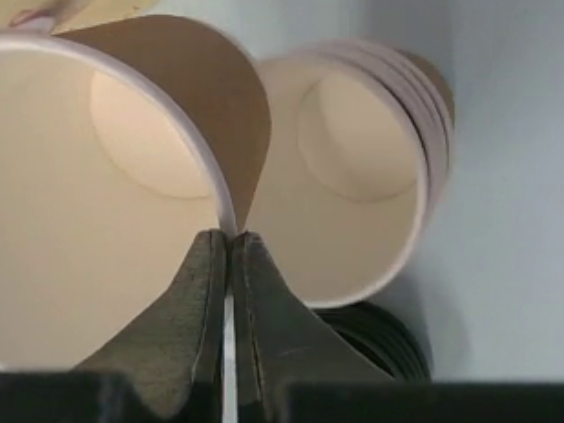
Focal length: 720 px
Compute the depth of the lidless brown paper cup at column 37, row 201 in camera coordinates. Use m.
around 0.193 m
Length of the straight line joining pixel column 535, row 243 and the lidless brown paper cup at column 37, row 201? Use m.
around 0.252 m
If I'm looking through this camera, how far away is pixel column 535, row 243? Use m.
around 0.357 m
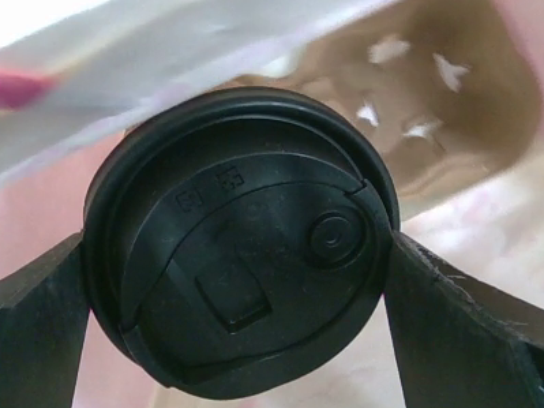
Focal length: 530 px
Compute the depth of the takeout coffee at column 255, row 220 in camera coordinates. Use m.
around 0.133 m
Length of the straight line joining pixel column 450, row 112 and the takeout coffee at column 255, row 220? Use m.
around 0.215 m
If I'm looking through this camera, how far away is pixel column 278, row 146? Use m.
around 0.130 m
